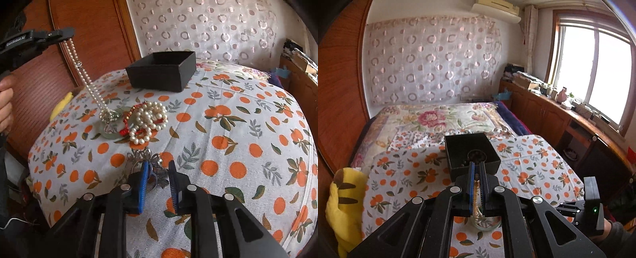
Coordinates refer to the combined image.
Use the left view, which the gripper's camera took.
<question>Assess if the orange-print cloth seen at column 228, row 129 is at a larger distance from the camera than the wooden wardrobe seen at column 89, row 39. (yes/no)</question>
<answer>no</answer>
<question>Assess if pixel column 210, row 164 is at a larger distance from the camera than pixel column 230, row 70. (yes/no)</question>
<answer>no</answer>
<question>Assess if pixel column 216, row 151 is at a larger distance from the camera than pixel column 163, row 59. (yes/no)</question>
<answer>no</answer>
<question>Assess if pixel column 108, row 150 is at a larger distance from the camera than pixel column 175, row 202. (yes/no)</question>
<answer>yes</answer>
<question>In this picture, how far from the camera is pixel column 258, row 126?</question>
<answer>13.9 cm from the camera.</answer>
